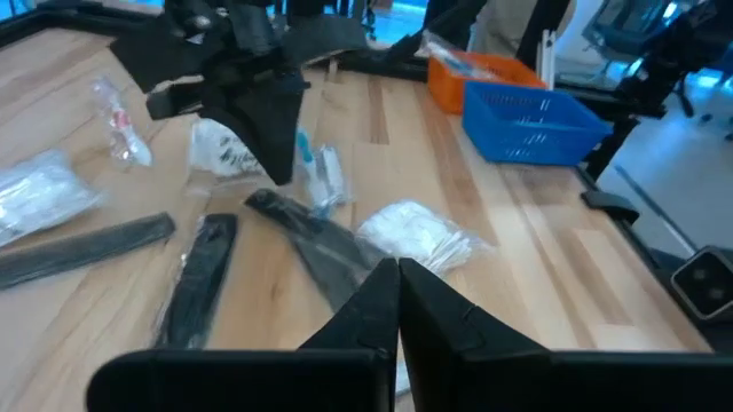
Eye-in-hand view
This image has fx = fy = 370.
depth reading for the spot at pixel (313,45) (cm) = 21.7
farther from viewpoint the spot at pixel (308,41) vs the spot at pixel (272,248) = spot at pixel (272,248)
camera-to-spot at pixel (237,286) distance (cm) = 25.3
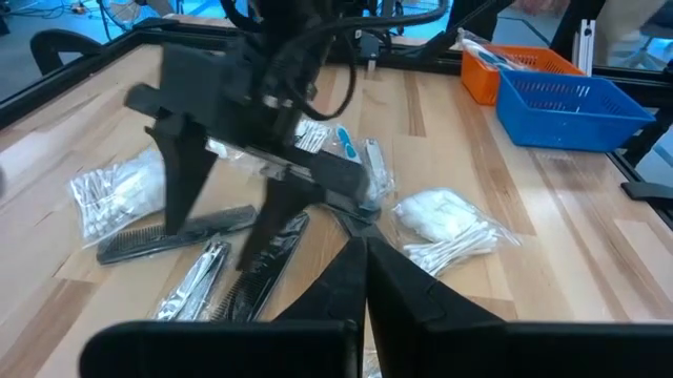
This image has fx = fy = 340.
depth reading for the spot at pixel (155,43) (cm) = 61.2
farther from viewpoint the spot at pixel (401,250) vs the spot at pixel (116,150) = spot at pixel (116,150)
camera-to-spot at pixel (100,77) distance (cm) = 50.0
